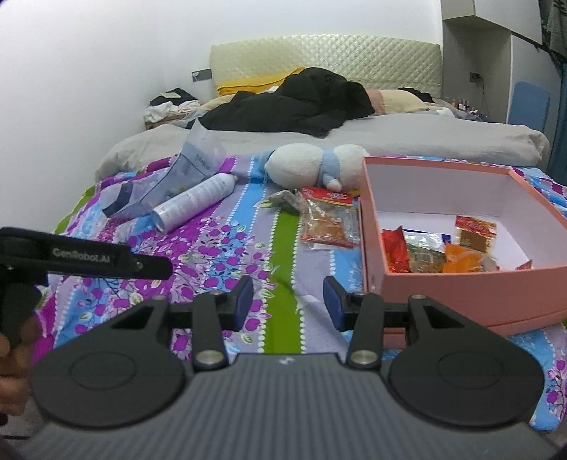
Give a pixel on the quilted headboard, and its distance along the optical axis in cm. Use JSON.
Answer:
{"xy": [319, 58], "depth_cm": 167.8}

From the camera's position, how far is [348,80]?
1.729m

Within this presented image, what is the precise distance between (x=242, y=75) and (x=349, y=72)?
806 mm

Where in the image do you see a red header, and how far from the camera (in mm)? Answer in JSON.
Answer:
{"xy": [475, 233], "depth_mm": 407}

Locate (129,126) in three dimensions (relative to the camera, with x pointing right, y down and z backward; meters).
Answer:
(-1.100, -0.644, -1.507)

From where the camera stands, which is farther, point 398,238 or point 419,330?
point 398,238

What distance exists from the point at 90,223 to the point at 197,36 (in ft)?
6.353

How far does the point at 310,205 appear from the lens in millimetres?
496

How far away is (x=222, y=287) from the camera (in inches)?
14.24

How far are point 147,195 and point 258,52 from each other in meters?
1.689

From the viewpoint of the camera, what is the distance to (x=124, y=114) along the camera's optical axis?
4.721ft

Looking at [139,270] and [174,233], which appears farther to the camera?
[174,233]

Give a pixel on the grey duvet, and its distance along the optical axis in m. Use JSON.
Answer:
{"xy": [425, 138], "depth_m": 0.710}

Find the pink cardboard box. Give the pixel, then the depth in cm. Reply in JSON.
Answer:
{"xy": [471, 286], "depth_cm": 19.4}

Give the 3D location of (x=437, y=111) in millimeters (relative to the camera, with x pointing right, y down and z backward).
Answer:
(713, -516, -1040)

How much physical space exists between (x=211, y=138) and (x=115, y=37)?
1528 mm

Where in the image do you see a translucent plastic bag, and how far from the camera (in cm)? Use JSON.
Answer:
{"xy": [184, 173], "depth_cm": 52.1}

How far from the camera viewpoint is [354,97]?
0.913m

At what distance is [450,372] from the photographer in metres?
0.044

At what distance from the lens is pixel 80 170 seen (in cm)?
110.4

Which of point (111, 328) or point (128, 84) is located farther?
point (128, 84)

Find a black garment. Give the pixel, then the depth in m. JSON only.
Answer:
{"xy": [294, 103], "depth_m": 0.861}

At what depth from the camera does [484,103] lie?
157.4 cm
